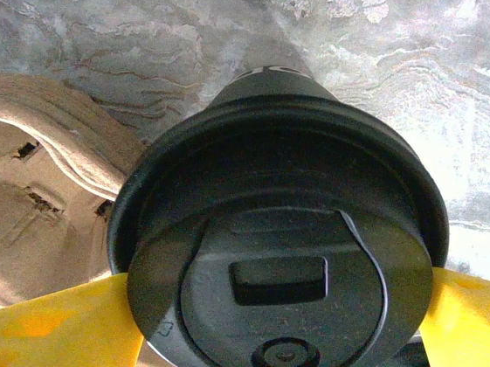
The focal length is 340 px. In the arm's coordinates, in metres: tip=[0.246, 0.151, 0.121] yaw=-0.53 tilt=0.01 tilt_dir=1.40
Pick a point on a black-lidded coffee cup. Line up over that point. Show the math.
Black-lidded coffee cup: pixel (277, 237)
Where the gripper would land: (281, 286)
Gap right in the picture: about 0.000 m
Gap up in the picture: about 0.026 m
Picture right, in the arm's axes = (cos(yaw), sin(yaw)) = (cos(-0.53), sin(-0.53)) = (0.863, -0.506)
Picture up, in the arm's axes = (-sin(yaw), cos(yaw)) = (0.506, 0.863)
Move = gap right * picture right + gap up * picture up = 0.000 * (0.863, -0.506) + 0.026 * (0.506, 0.863) = (0.013, 0.022) m
Target = tip + move = (0.246, 0.151) + (0.013, 0.022) = (0.259, 0.173) m
Length of the move = sqrt(0.013^2 + 0.022^2) = 0.026 m
Lined up before the move (within 0.02 m)? 0.026 >= 0.02, so no
